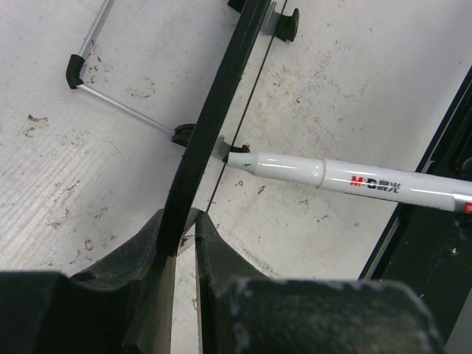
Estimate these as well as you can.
In this image, the white marker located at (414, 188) sits on the gripper's right.
The depth of the white marker is 10 centimetres.
